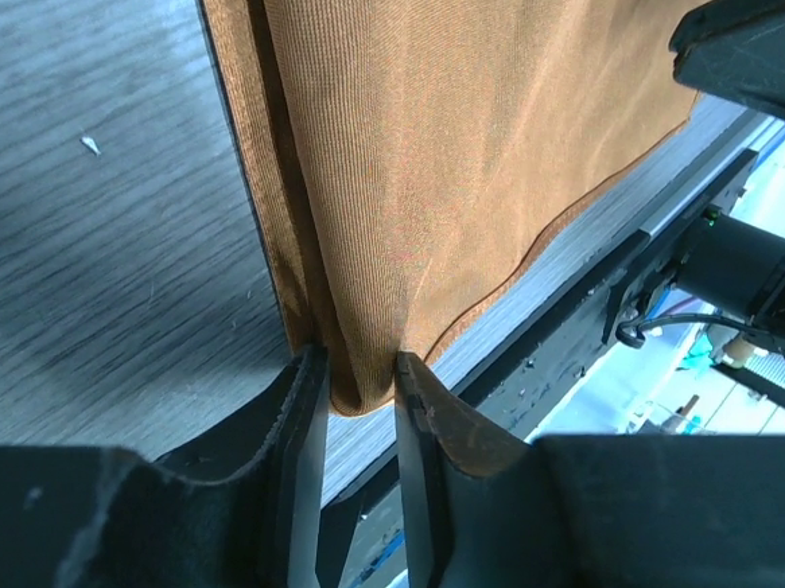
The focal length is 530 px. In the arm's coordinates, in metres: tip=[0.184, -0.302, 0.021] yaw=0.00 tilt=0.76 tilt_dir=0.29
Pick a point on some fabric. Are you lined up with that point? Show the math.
Fabric: at (432, 113)
Going straight down, the gripper lands at: (358, 355)
Offset right in the picture ~ 0.032 m
Offset up in the picture ~ 0.059 m
Picture right, in the arm's axes = (cos(yaw), sin(yaw)) = (cos(0.00), sin(0.00)) = (1.000, 0.000)
Picture up, in the arm's axes = (-sin(yaw), cos(yaw)) = (0.000, 1.000)
Move = offset right * picture right + offset up * picture up = 0.032 * (1.000, 0.000) + 0.059 * (0.000, 1.000) = (0.032, 0.059) m
Goal = tip + move = (0.184, -0.302) + (0.032, 0.059) = (0.216, -0.243) m
Length of the move = sqrt(0.032**2 + 0.059**2) = 0.067 m
Lined up (within 0.02 m)? 0.067 >= 0.02, so no
